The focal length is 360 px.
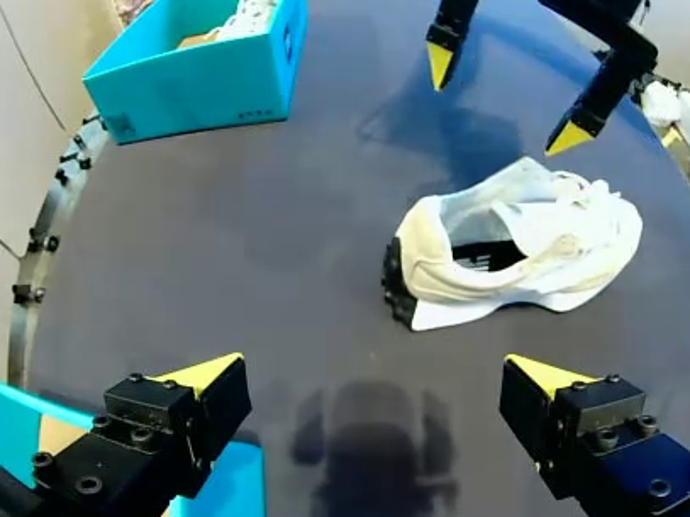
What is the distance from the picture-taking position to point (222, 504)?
0.24m

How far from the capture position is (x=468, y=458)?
260 millimetres

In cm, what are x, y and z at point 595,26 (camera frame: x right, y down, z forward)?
(13.1, -12.1, 12.5)

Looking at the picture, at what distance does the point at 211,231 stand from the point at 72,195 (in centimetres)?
181.5

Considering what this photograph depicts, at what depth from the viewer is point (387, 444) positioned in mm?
274

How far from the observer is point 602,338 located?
0.963 feet

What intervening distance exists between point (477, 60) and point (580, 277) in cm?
45.6

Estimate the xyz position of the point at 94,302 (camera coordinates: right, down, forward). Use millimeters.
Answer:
(-304, 60, 355)

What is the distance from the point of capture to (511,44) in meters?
0.57

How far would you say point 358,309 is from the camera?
1.103 ft

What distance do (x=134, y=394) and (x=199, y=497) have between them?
264mm

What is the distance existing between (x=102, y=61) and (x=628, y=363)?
804mm

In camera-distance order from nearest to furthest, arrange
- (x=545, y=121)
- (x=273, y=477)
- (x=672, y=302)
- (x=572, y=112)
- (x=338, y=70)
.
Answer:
(x=572, y=112), (x=273, y=477), (x=672, y=302), (x=545, y=121), (x=338, y=70)

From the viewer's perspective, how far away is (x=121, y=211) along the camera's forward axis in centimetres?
41.9

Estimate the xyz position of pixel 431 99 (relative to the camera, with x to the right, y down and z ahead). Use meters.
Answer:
(0.126, -0.235, 0.482)

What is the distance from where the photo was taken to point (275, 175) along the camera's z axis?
426mm

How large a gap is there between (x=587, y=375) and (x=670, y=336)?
0.14 m

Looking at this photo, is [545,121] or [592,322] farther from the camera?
[545,121]

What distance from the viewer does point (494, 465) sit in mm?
253

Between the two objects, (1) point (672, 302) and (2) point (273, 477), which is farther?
(1) point (672, 302)

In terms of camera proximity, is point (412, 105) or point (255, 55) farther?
point (412, 105)

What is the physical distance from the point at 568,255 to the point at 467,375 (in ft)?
0.45

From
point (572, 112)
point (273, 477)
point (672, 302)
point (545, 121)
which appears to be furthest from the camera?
point (545, 121)
